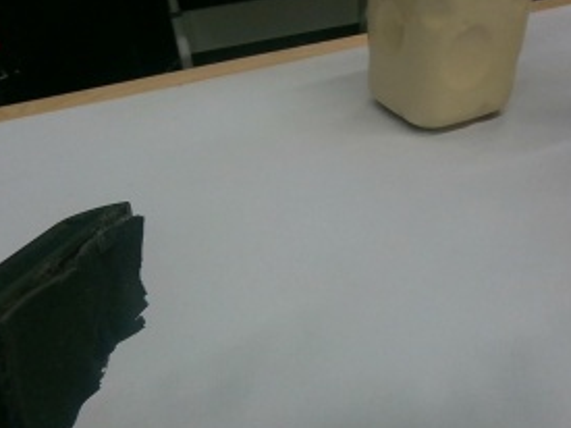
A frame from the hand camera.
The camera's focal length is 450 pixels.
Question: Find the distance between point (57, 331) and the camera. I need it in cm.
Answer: 6.7cm

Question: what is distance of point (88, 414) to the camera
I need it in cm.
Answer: 16.4cm

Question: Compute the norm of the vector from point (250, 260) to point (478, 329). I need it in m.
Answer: 0.105m

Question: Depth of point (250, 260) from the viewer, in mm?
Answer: 217mm

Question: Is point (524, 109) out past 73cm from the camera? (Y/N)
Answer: N

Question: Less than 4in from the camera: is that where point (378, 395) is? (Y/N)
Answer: N

